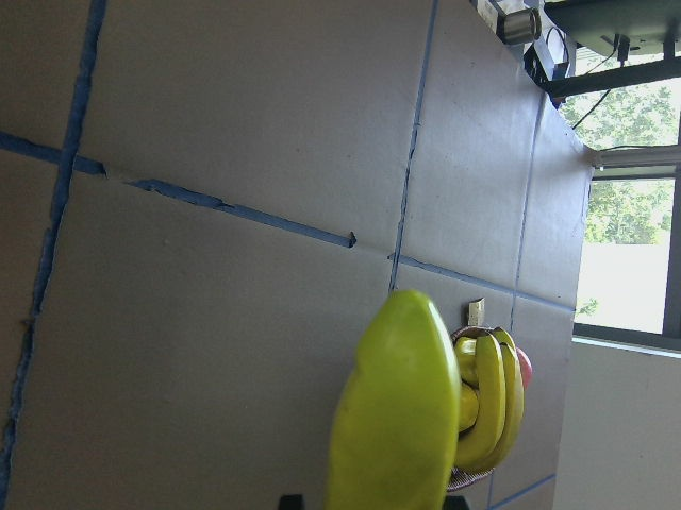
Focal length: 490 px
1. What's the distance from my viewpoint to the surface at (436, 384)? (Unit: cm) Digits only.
16.1
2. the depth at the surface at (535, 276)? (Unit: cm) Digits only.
100.3
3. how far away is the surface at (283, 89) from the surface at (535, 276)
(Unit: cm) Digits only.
72.6
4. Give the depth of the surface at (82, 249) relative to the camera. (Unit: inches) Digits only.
13.4
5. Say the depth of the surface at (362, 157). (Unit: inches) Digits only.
22.1
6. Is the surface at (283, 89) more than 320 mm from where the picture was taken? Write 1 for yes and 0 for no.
1
